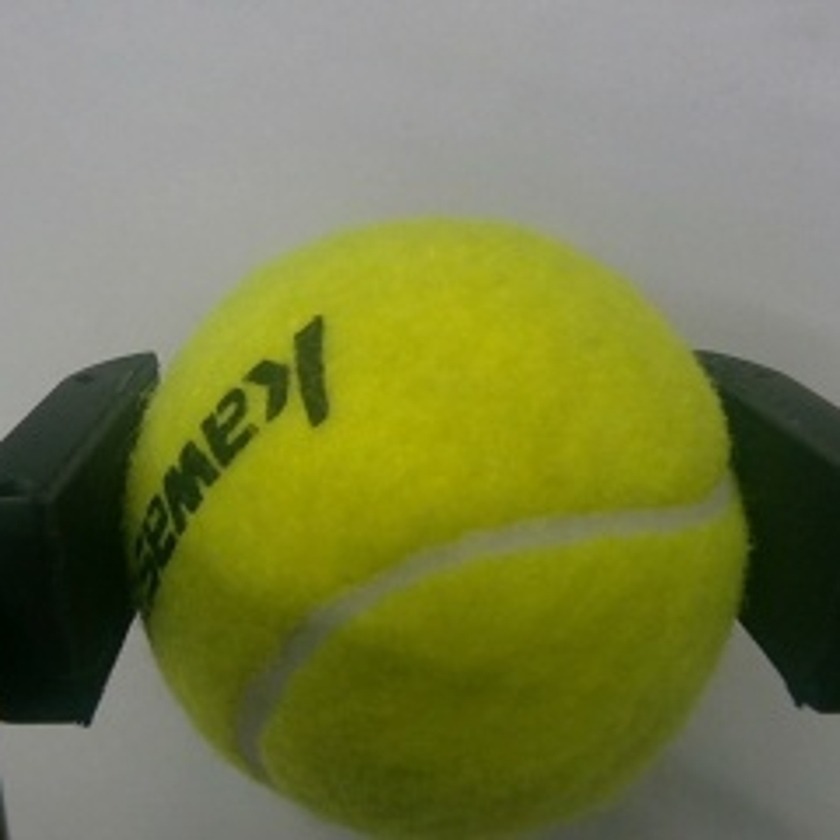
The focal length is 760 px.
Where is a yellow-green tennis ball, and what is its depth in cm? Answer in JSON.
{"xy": [439, 526], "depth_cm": 6.2}
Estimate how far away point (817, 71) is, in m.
0.176
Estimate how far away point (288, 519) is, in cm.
6.5
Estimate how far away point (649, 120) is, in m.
0.178
